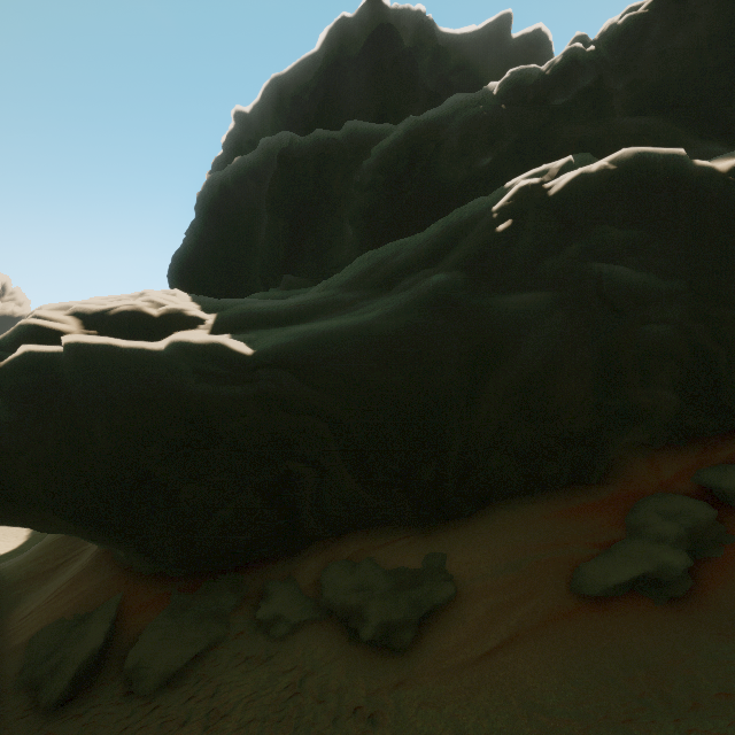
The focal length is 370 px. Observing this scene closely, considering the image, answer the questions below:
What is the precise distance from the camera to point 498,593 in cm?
780

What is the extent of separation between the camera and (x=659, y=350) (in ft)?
33.3

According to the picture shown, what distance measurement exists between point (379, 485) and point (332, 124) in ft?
144

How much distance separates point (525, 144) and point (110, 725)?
2410 centimetres

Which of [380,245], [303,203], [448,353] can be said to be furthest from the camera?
[303,203]

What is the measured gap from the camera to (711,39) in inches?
669

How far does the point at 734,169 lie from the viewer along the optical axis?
9.30 m

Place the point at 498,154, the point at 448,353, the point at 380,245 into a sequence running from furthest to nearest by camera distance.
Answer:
1. the point at 380,245
2. the point at 498,154
3. the point at 448,353

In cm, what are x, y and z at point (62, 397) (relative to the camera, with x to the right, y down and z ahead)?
(-830, 83, 1001)

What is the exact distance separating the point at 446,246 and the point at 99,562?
16.3m

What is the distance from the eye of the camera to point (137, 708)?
320 inches

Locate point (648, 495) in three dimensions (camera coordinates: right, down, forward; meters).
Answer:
(7.16, 3.27, 9.38)

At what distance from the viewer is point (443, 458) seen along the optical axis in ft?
29.5

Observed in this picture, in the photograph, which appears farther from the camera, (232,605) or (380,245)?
(380,245)

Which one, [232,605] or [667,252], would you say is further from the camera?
[232,605]

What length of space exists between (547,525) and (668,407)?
4.75 m

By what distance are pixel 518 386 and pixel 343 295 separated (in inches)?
256

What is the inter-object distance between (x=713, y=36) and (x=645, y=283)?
18312 millimetres

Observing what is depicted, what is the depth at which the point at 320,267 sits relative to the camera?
1033 inches

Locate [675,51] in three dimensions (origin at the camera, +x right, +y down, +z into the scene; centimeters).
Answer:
(1502, -1542, 1791)

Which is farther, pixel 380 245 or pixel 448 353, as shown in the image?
pixel 380 245

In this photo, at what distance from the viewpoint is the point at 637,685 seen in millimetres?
6043

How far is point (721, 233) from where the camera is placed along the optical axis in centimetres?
894
